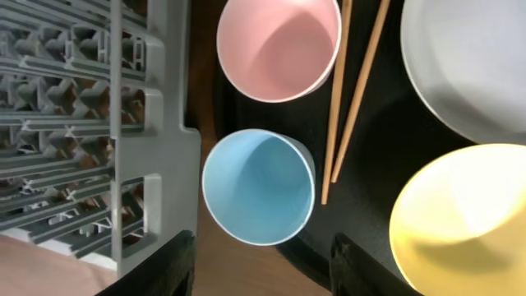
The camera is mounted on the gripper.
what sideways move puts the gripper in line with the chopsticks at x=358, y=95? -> Right: 8.1 cm
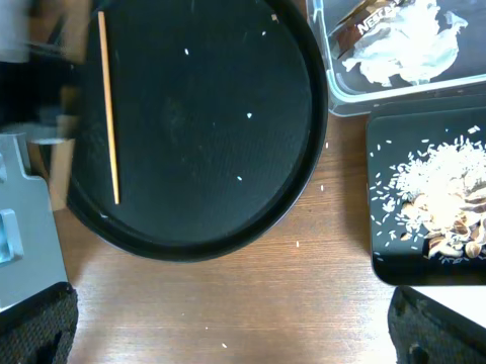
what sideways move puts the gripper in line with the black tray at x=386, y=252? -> Right: 17.4 cm
